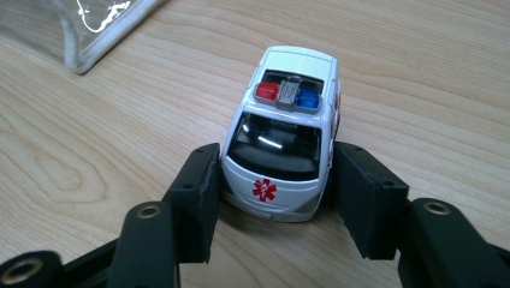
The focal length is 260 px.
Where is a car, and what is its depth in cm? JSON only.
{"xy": [277, 153], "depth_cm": 8.4}
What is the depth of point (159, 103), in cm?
13.9
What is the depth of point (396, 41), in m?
0.161
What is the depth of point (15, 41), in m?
0.171
